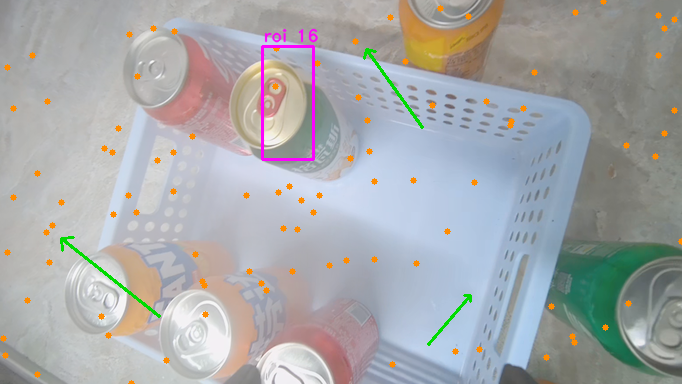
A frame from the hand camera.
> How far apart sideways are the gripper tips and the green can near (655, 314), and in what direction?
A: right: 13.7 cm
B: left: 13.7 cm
A
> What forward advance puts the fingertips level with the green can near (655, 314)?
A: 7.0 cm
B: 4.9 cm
B
